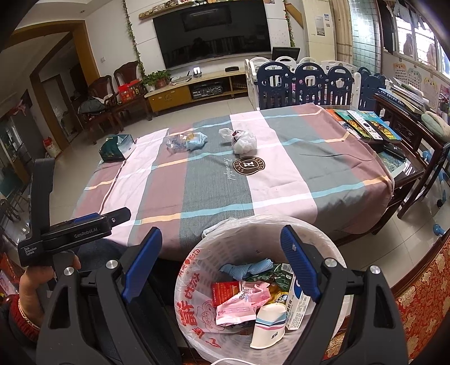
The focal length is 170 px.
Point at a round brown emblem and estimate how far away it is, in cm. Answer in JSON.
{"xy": [247, 165], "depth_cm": 43.9}
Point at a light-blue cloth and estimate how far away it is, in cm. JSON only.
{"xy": [239, 271], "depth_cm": 35.1}
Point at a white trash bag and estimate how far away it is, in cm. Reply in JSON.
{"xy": [247, 240], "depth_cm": 31.9}
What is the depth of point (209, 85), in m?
2.17
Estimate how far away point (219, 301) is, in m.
0.30
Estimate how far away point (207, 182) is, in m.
0.43
